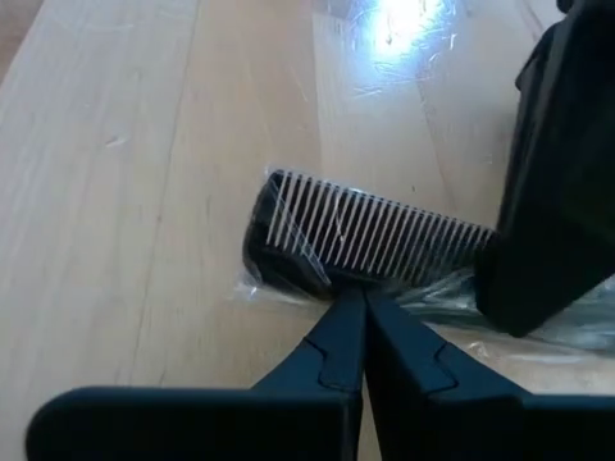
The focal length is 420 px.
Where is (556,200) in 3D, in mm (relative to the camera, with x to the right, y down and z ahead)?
(56, -7, 92)

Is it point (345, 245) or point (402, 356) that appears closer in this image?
point (402, 356)

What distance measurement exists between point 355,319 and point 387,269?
2.0 cm

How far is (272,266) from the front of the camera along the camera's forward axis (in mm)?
95

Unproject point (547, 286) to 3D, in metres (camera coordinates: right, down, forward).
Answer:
(0.059, 0.014, 0.100)

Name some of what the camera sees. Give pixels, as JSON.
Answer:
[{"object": "clear packet", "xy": [356, 237]}]

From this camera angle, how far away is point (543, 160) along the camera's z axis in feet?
0.293

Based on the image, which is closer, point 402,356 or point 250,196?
point 402,356

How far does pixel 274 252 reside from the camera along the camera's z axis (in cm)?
9.5

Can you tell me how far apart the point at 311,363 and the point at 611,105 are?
0.077m

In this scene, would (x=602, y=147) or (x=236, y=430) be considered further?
(x=602, y=147)

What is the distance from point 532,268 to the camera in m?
0.099

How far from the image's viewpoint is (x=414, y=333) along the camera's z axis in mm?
77

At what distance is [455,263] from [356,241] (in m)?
0.027

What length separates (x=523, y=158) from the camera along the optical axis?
0.310 ft

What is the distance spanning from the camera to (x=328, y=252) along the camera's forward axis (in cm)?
9.8

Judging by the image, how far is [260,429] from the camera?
1.40 inches

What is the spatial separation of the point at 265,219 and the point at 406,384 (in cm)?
4.8
